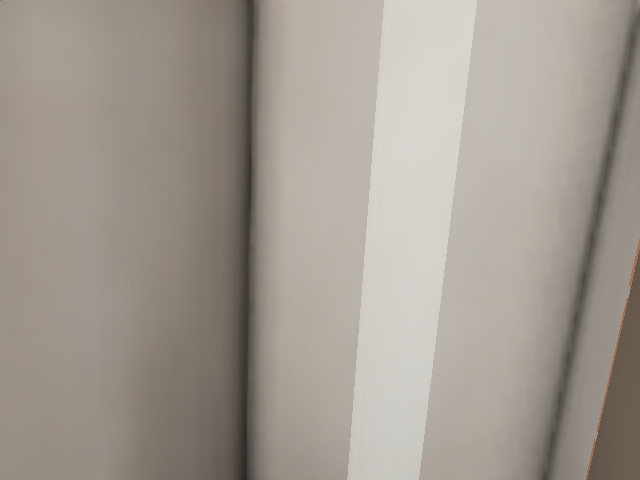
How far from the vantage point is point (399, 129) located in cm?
36.3

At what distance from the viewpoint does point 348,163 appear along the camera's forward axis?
387 millimetres

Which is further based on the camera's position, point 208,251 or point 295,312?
point 295,312

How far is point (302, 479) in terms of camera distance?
18.81 inches

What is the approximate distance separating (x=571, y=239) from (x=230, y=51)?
0.32 meters

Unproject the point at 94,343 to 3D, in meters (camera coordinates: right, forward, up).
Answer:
(-0.150, 0.288, -0.069)

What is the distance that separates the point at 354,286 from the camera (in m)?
0.41

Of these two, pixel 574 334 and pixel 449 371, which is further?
pixel 449 371

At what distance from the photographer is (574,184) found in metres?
0.32

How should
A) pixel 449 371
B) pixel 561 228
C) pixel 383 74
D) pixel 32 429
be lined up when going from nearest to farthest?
pixel 32 429, pixel 561 228, pixel 383 74, pixel 449 371

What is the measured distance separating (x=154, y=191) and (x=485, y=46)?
0.27m

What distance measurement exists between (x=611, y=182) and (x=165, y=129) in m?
0.31

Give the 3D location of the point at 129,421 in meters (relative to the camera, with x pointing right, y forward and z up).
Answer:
(-0.144, 0.327, -0.137)

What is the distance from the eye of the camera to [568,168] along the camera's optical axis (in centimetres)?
31.8

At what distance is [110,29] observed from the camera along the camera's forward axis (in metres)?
0.27

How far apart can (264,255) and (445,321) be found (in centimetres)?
18.7

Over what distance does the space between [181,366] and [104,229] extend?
5.90 inches

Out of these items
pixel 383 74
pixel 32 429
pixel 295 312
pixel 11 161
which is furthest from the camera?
pixel 295 312

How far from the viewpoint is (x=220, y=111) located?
1.230ft

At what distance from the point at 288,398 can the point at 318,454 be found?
67 mm

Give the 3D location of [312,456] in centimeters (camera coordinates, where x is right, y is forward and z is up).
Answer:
(-0.8, 46.6, -23.4)

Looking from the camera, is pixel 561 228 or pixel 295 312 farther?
pixel 295 312

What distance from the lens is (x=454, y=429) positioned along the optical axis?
39.4 cm
